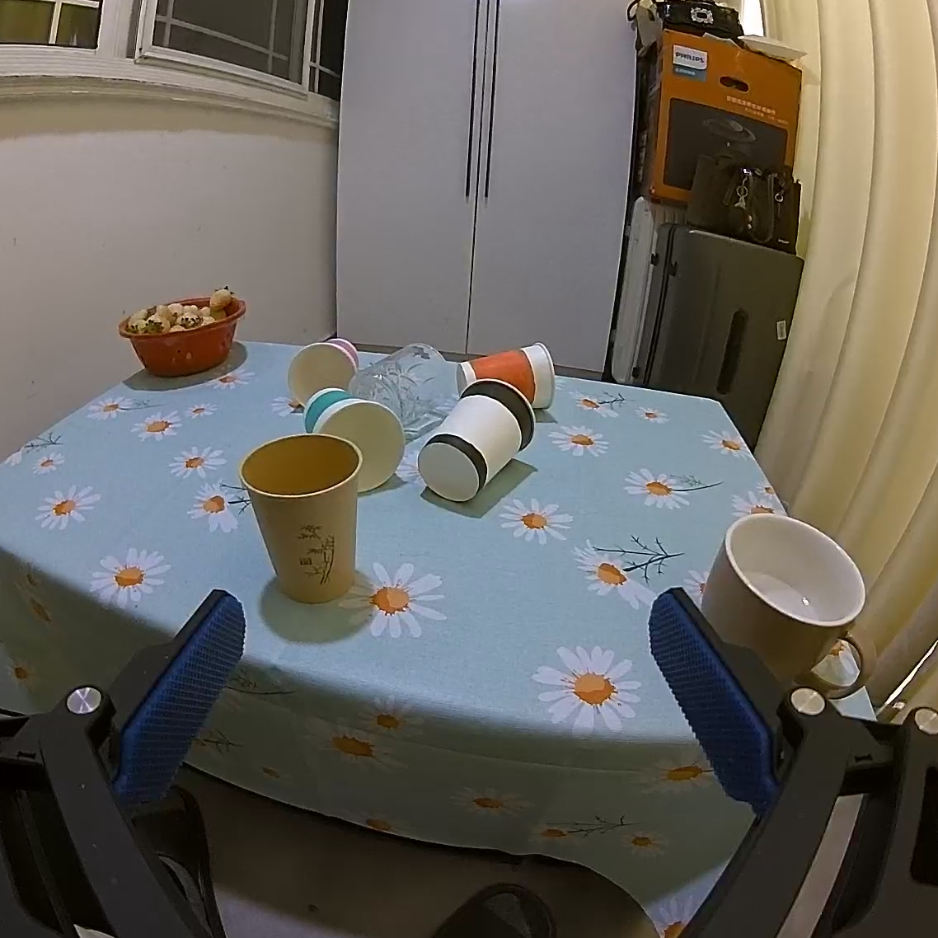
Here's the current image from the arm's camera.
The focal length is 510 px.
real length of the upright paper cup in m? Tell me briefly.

That's around 0.101 m.

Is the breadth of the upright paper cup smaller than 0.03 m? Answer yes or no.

No.

